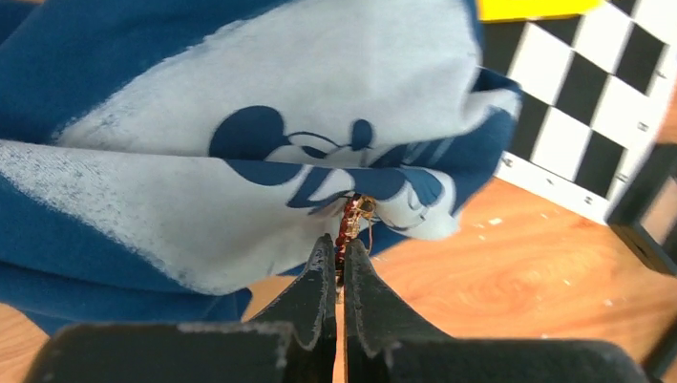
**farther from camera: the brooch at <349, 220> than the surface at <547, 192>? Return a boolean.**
False

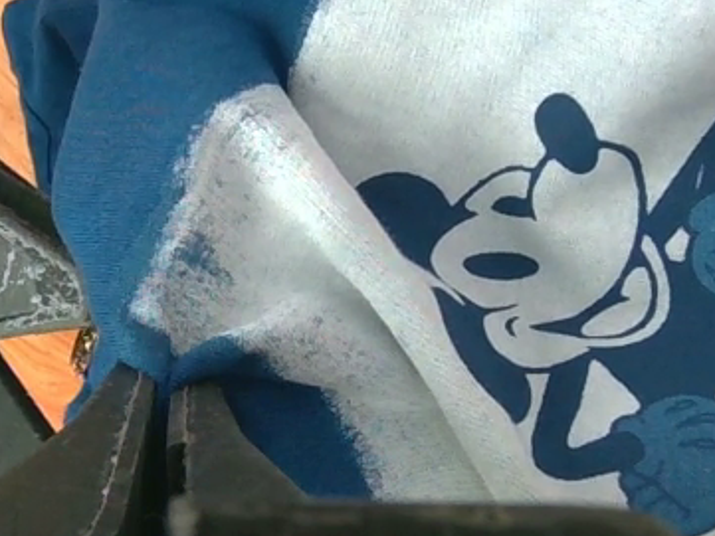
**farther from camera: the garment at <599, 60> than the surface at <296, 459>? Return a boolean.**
True

